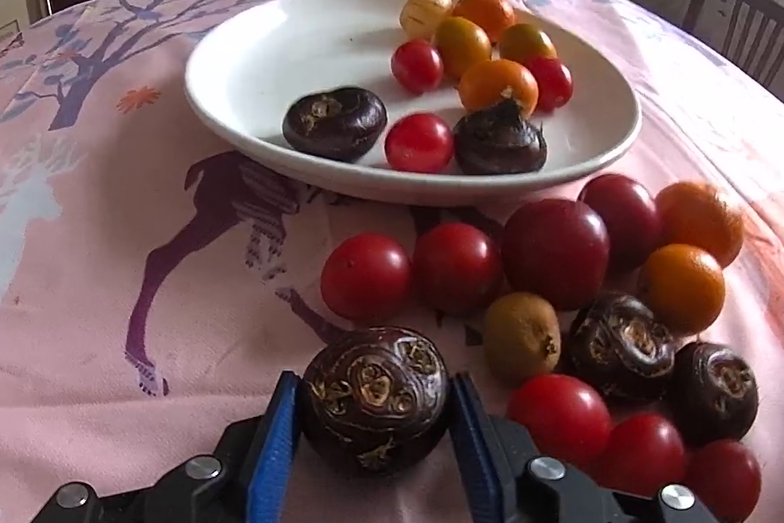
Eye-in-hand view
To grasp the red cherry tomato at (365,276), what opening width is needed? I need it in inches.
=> 1.1 inches
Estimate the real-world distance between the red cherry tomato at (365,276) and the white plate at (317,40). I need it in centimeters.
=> 21.9 centimeters
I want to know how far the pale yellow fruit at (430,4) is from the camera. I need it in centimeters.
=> 26.5 centimeters
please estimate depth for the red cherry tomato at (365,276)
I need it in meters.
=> 0.138 meters
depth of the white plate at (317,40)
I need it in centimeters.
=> 27.9 centimeters
